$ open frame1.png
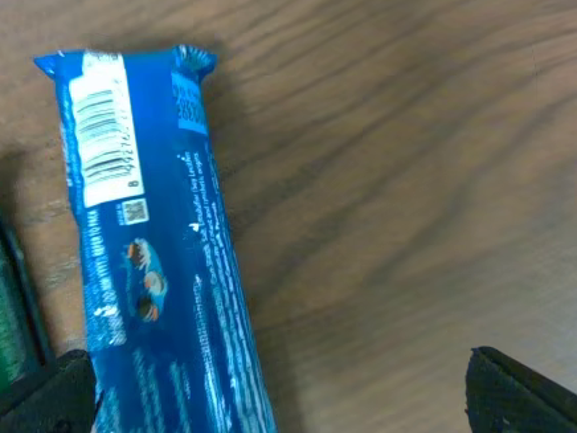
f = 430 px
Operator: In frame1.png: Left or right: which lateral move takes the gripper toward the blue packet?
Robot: left
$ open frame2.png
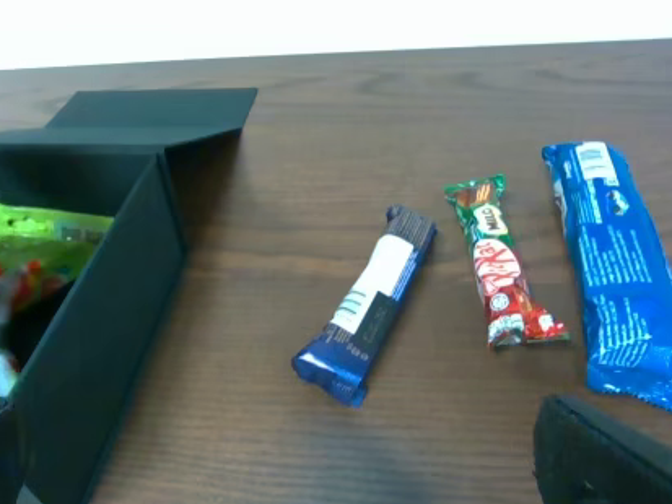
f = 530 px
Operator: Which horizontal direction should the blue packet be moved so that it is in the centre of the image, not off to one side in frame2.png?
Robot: left
